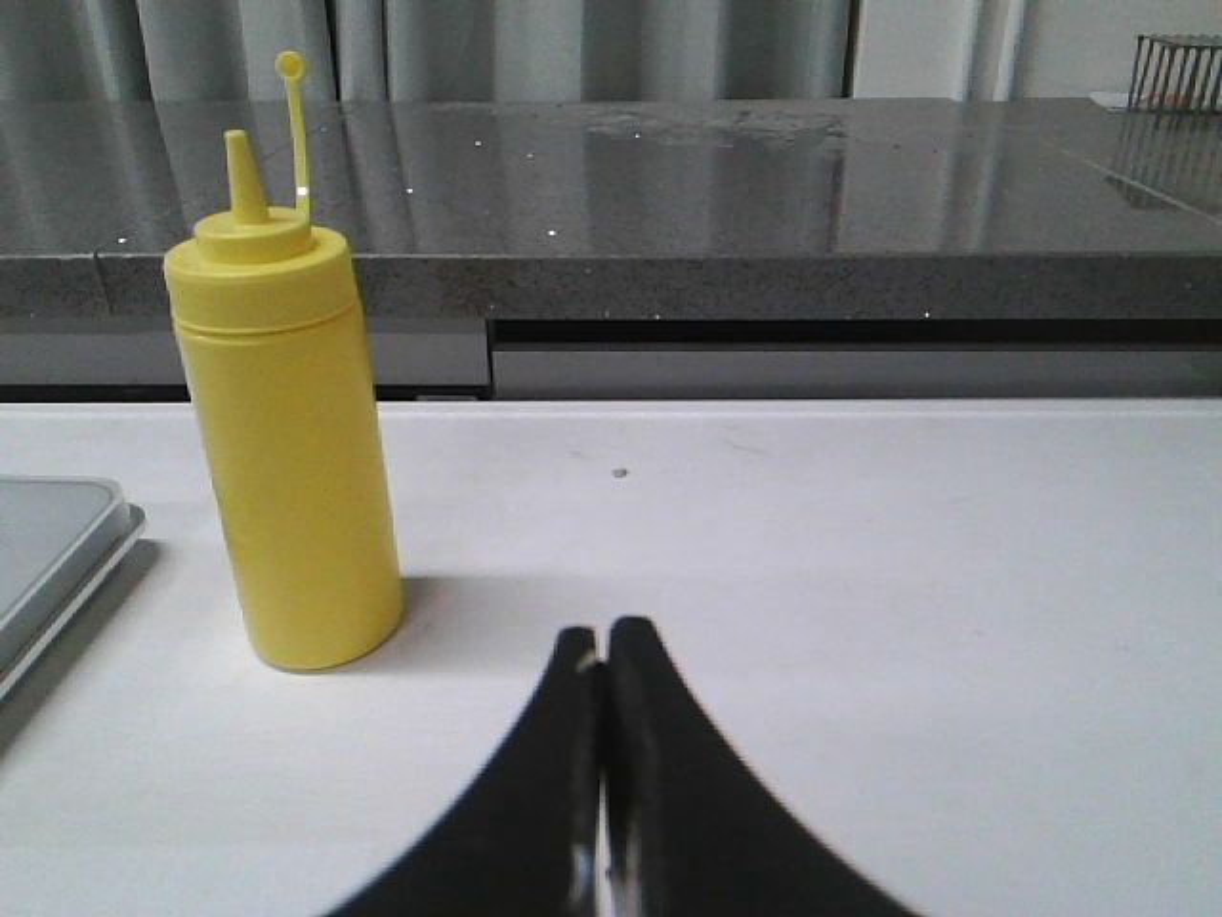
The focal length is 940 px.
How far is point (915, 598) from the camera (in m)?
0.41
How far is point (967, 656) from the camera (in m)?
0.38
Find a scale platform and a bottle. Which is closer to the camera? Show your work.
Scale platform: pixel (48, 545), depth ≈ 39.1 cm
Bottle: pixel (289, 449), depth ≈ 32.4 cm
Compare the depths: 32.4 < 39.1
Closer to the camera: bottle
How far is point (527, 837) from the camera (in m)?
0.07
